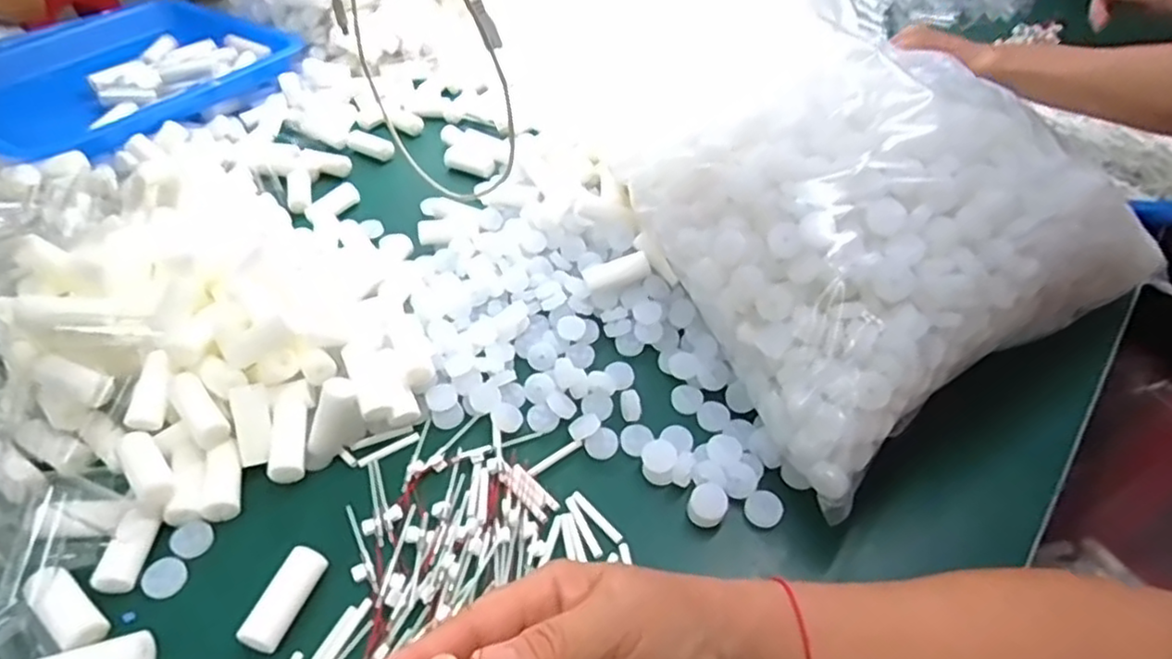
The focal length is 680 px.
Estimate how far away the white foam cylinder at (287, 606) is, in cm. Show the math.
Opposite edges: (316, 551), (251, 649)
Real span ≈ 6.2 cm
Span in the image = sqrt((316 - 251)^2 + (649 - 551)^2) = 118 px
Distance from the camera = focal length * real span / span in the image = 680 * 6.2 / 118 = 35.7 cm
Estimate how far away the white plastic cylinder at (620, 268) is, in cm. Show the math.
Opposite edges: (585, 284), (649, 262)
Real span ≈ 5.2 cm
Span in the image = sqrt((649 - 585)^2 + (284 - 262)^2) = 68 px
Distance from the camera = focal length * real span / span in the image = 680 * 5.2 / 68 = 52.0 cm
